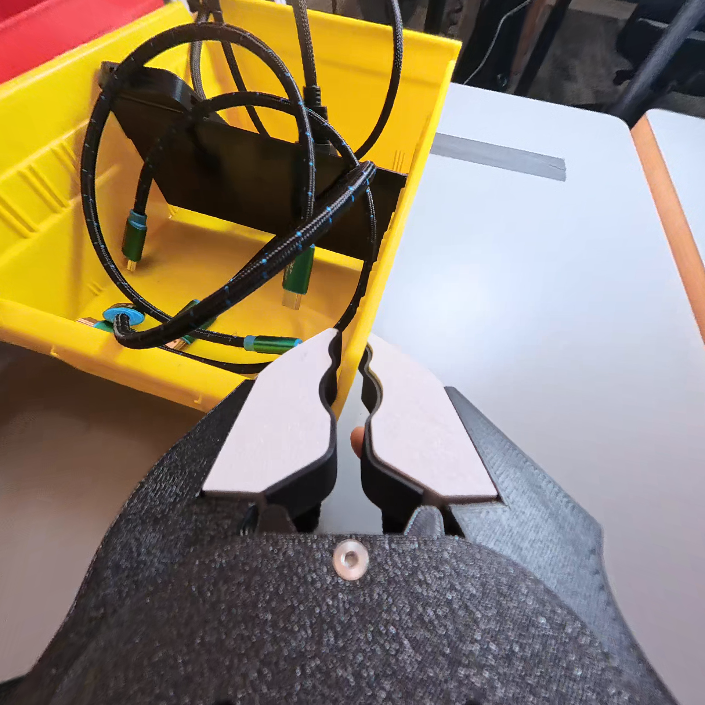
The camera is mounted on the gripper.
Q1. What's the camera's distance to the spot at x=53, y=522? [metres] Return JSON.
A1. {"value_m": 0.153}

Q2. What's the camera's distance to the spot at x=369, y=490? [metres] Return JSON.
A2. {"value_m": 0.076}

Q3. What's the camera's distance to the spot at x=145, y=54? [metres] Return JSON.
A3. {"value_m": 0.155}

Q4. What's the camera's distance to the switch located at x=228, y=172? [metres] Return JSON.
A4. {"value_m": 0.198}

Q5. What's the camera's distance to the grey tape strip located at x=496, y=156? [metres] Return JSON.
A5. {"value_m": 0.340}

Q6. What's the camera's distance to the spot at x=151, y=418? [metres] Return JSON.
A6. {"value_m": 0.180}

